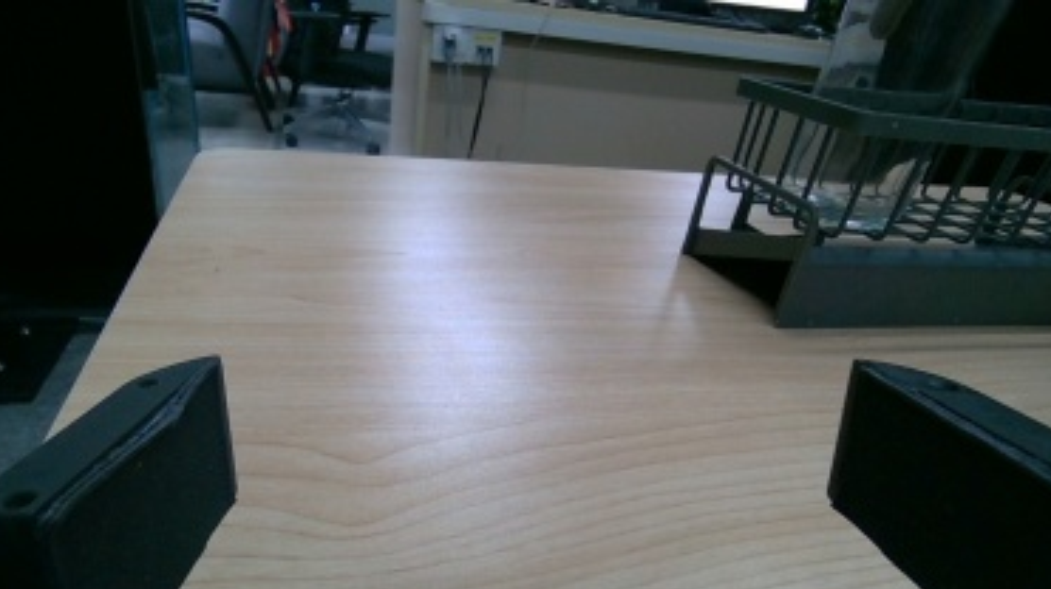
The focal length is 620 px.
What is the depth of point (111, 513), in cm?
6.1
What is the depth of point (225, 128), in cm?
290.3
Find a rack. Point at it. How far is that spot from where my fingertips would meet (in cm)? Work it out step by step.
Where the fingertips would meet: pixel (525, 381), depth ≈ 11.4 cm
Rack: pixel (961, 261), depth ≈ 30.8 cm
Ahead = object depth - fingertip depth = 30.8 - 11.4 = 19.4 cm
Right of the fingertips ≈ 23.7 cm
Down from the fingertips ≈ -4.7 cm
Total distance = sqrt(ahead^2 + right^2 + down^2) = sqrt(19.4^2 + 23.7^2 + (-4.7)^2) = 31.0 cm
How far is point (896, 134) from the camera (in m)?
0.260
